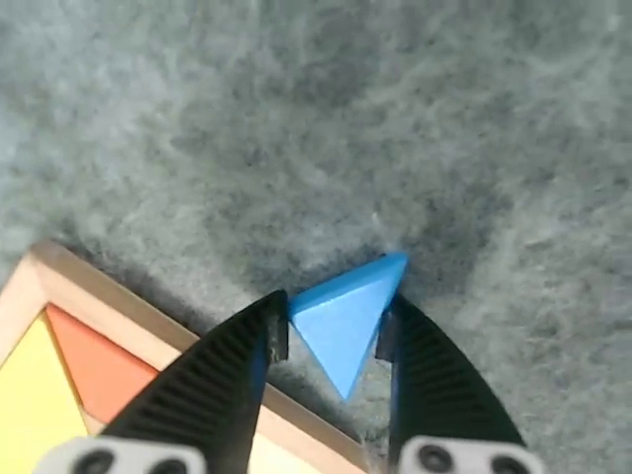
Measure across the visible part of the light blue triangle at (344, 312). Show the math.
Real span ~ 2.2 cm
Edges: (300, 293), (377, 327)
Apparent span = sqrt((377 - 300)**2 + (327 - 293)**2) = 84 px
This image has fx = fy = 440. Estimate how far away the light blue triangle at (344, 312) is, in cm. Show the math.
Depth = focal length * real span / apparent span = 440 * 2.2 / 84 = 11.5 cm
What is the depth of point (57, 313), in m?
0.11
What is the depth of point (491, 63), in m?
0.09
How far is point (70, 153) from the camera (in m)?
0.11
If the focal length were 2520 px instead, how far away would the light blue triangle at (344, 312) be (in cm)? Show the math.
Depth = focal length * real span / apparent span = 2520 * 2.2 / 84 = 66.0 cm
